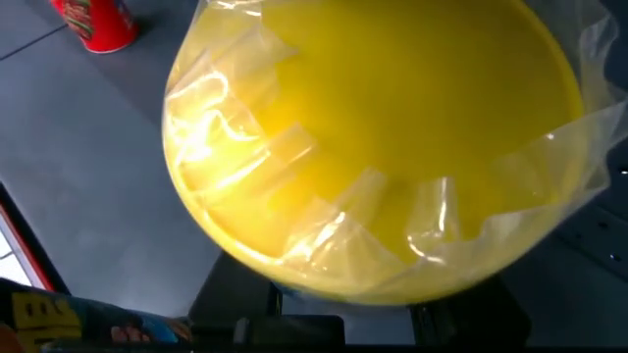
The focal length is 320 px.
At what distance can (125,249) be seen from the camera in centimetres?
26.0

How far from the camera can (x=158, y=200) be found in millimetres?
281

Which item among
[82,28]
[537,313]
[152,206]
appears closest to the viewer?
[537,313]

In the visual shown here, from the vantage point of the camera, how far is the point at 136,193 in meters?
0.286

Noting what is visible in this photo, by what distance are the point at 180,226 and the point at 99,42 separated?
25.5cm

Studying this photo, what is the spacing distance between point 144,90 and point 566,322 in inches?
16.64

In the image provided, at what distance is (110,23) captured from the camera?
35.3 cm

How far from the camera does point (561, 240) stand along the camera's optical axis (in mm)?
243

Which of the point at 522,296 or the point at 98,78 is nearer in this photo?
the point at 522,296

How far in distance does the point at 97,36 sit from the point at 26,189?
7.20 inches

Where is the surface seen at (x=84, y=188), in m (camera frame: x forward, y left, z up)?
(0.291, 0.204, -0.008)

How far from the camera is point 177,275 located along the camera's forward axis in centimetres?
24.7

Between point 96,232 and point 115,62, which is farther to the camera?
point 115,62

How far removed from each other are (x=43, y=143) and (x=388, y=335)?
0.361 metres

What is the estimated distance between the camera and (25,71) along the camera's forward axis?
0.376 m

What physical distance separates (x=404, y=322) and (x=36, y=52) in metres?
0.502

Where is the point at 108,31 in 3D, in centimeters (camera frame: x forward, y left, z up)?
(35.8, 22.6, 16.5)

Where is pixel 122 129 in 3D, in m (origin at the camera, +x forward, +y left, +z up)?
(0.323, 0.189, 0.050)

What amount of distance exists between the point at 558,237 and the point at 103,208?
1.218ft

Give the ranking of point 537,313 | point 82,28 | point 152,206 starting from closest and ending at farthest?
point 537,313
point 152,206
point 82,28

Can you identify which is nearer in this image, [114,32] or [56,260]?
[56,260]

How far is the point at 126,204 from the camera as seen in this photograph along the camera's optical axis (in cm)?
28.1

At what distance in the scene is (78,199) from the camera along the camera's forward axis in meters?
0.286
